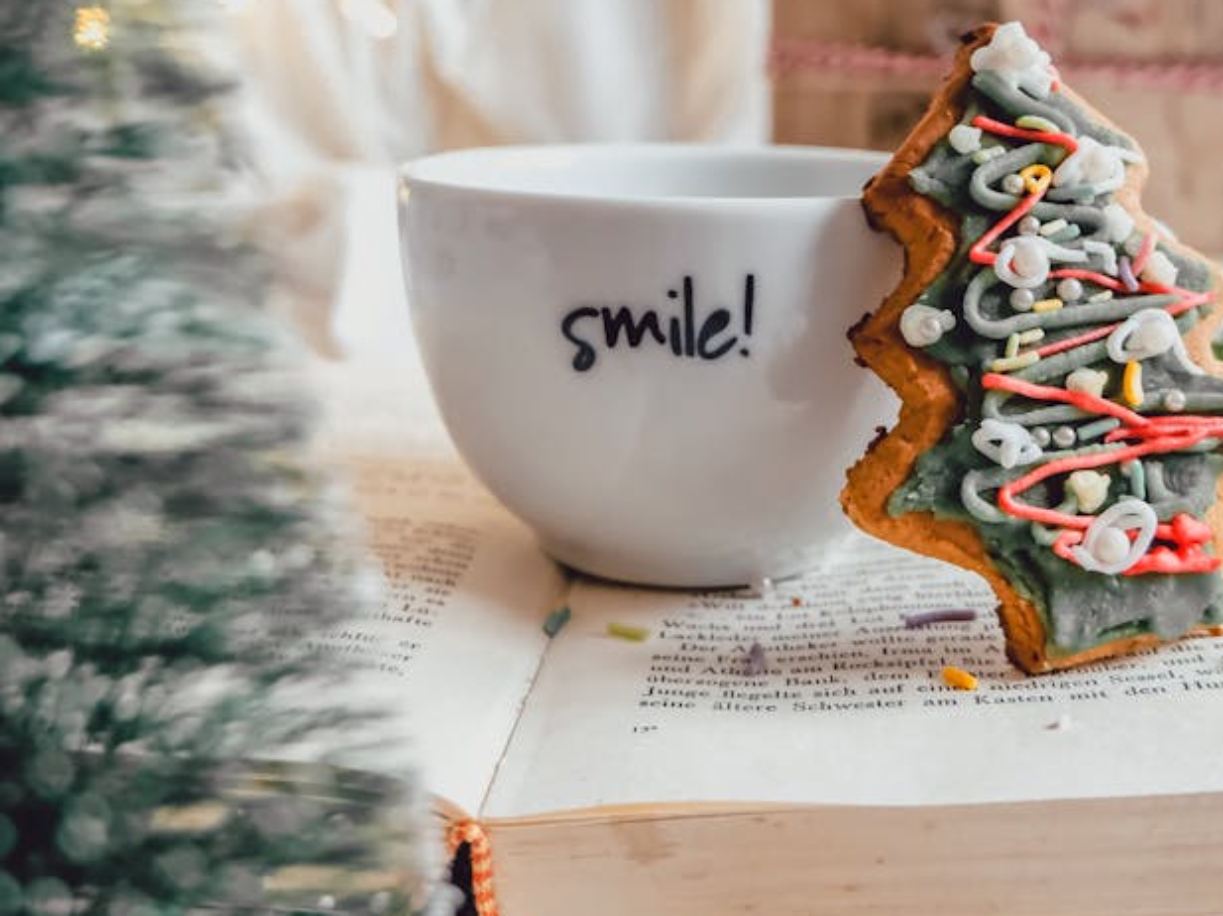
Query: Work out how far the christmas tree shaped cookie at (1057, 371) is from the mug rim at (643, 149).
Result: 146 mm
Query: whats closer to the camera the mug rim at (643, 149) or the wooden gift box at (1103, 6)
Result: the mug rim
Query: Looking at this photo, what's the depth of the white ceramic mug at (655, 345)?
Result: 527 mm
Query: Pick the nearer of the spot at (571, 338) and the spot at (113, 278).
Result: the spot at (113, 278)
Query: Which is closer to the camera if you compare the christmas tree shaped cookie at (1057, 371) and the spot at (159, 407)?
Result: the spot at (159, 407)
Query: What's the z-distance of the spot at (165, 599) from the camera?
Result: 381 mm
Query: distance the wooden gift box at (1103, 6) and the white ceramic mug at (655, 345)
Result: 338 mm
